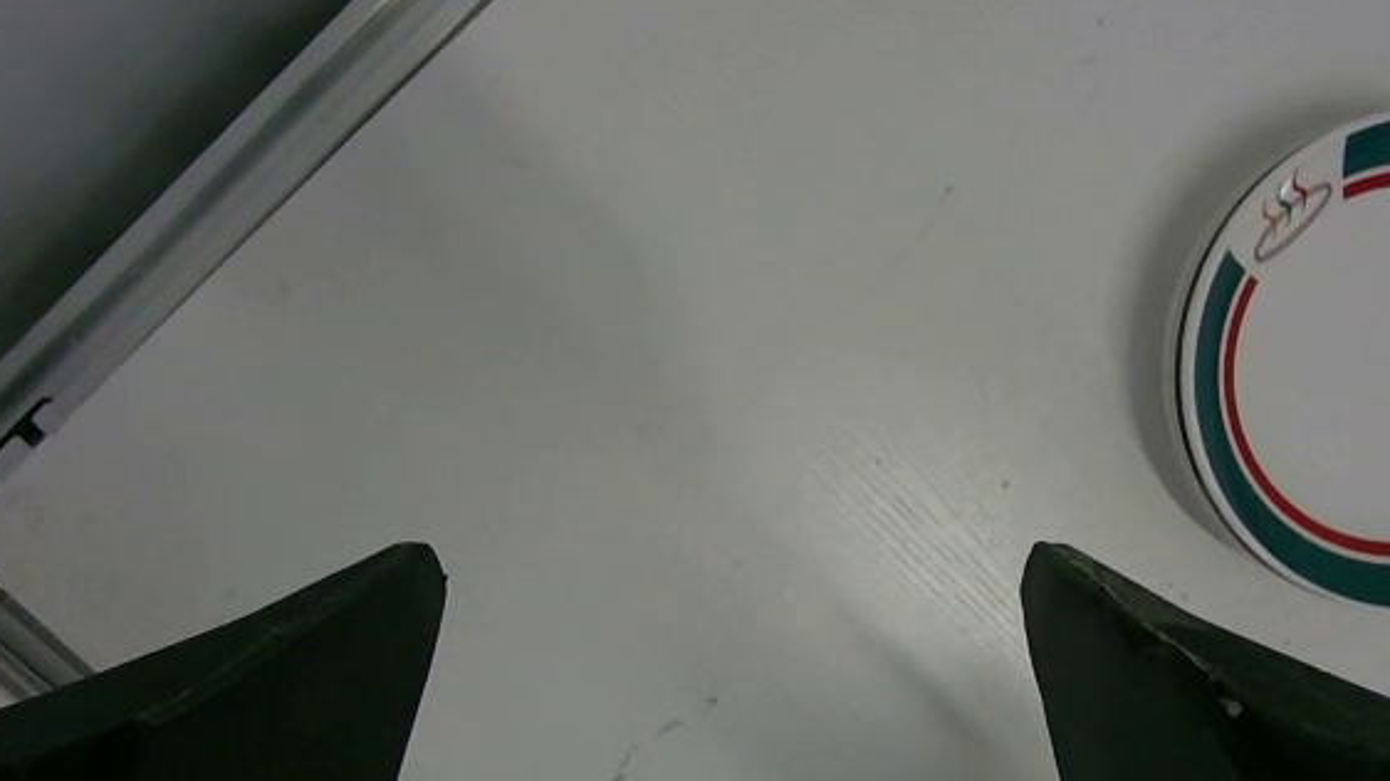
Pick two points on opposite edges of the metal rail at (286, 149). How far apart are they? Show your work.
Real size ≈ 3.6 cm
Endpoints: (248, 110), (310, 173)
Apparent size = √((310 - 248)² + (173 - 110)²) = 88 px
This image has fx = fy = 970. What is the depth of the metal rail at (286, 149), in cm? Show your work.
Depth = focal length × real size / apparent size = 970 × 3.6 / 88 = 39.7 cm
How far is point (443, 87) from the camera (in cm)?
37.3
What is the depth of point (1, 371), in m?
0.382
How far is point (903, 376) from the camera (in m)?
0.396
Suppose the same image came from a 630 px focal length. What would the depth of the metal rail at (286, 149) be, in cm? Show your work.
Depth = focal length × real size / apparent size = 630 × 3.6 / 88 = 25.8 cm
